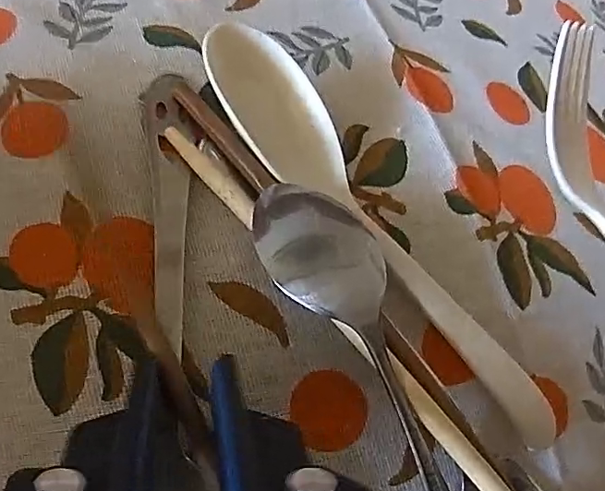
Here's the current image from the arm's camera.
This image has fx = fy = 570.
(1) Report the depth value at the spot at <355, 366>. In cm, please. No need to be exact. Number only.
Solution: 15
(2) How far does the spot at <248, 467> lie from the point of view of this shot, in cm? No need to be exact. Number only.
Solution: 8
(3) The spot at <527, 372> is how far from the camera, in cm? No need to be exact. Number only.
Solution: 16
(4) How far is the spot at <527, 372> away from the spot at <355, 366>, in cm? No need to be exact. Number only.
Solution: 6
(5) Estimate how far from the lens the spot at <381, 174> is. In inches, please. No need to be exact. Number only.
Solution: 7
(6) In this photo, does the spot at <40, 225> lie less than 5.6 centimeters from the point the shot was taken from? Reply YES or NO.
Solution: NO
